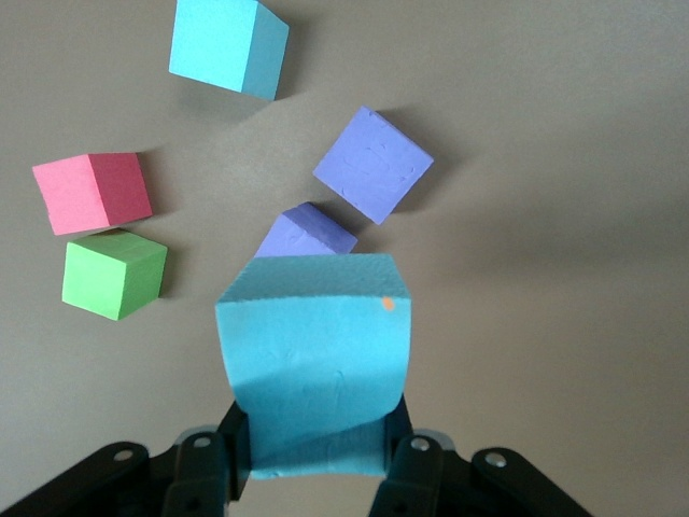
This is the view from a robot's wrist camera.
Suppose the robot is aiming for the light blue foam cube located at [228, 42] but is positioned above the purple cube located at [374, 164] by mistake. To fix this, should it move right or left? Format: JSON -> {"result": "left"}
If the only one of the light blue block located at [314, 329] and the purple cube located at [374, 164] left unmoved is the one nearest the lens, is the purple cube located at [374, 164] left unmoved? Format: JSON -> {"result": "no"}
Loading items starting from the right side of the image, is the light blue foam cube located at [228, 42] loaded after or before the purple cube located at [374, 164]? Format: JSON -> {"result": "after"}
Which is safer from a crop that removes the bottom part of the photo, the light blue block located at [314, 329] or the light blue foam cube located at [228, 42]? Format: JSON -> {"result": "the light blue foam cube"}
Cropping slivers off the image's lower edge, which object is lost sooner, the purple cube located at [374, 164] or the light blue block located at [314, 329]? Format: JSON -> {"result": "the light blue block"}
